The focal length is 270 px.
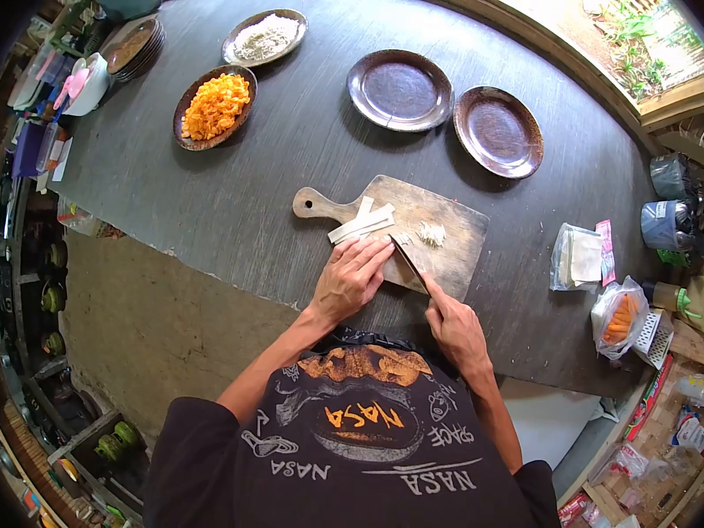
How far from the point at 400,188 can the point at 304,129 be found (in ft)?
0.654

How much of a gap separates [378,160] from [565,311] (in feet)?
1.671

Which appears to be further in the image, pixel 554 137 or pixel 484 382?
pixel 554 137

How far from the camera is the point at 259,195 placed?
439 millimetres

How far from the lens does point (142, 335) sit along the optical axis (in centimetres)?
151.8

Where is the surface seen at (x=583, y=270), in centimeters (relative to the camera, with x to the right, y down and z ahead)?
(48.4, 0.7, 40.9)

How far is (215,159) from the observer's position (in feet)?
1.428

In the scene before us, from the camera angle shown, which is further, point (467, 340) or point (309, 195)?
point (309, 195)

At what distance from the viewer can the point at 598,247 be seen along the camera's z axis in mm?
405

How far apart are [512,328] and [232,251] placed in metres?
0.549

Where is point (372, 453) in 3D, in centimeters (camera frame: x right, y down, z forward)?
(1.6, 15.5, 18.1)

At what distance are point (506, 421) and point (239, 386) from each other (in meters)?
0.430

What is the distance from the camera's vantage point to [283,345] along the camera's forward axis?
389 millimetres

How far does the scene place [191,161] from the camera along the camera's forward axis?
436mm

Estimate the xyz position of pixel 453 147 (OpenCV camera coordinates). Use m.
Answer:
(0.179, -0.210, 0.426)

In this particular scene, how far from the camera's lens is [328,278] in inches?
15.65

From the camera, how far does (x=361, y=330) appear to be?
44.5 centimetres

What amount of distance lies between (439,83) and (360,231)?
32.1 centimetres

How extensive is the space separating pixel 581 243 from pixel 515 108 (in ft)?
1.001

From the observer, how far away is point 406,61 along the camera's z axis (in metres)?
0.398

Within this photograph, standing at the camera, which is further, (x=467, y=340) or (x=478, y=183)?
(x=478, y=183)
